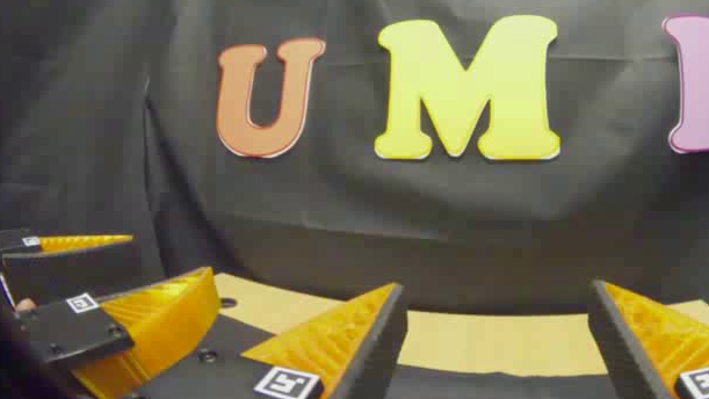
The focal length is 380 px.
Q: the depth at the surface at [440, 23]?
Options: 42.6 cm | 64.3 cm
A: 64.3 cm
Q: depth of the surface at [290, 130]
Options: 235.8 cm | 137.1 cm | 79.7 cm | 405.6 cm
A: 79.7 cm
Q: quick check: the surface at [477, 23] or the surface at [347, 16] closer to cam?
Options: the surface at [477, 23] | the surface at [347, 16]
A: the surface at [477, 23]
